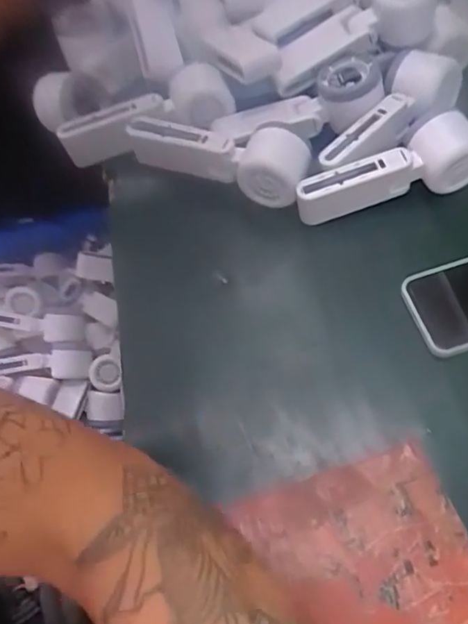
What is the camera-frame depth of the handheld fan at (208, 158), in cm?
48.8
